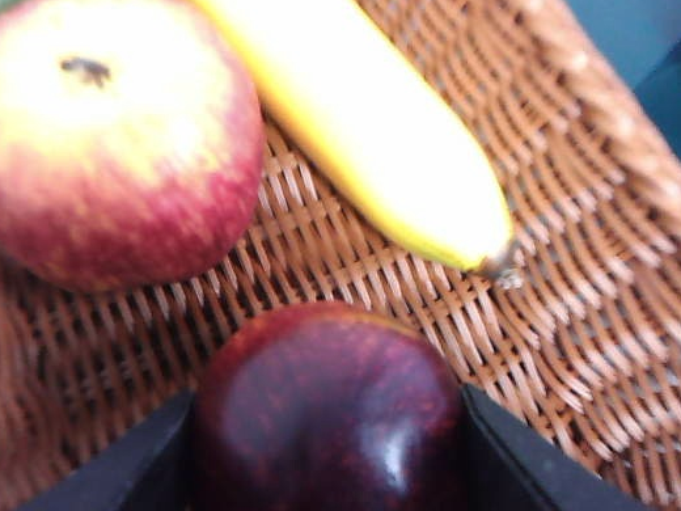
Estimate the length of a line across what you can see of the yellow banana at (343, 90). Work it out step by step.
Physical span ≈ 3.9 cm
Opposite edges: (291, 137), (394, 46)
Apparent span = √((394 − 291)² + (137 − 46)²) = 137 px
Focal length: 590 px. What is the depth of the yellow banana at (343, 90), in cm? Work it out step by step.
Distance = focal length × physical span / apparent span = 590 × 3.9 / 137 = 16.8 cm
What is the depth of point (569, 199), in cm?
16.0
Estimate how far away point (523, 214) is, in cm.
17.1
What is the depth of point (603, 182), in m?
0.152
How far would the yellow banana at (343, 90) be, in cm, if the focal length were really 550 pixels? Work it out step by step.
Distance = focal length × physical span / apparent span = 550 × 3.9 / 137 = 15.7 cm
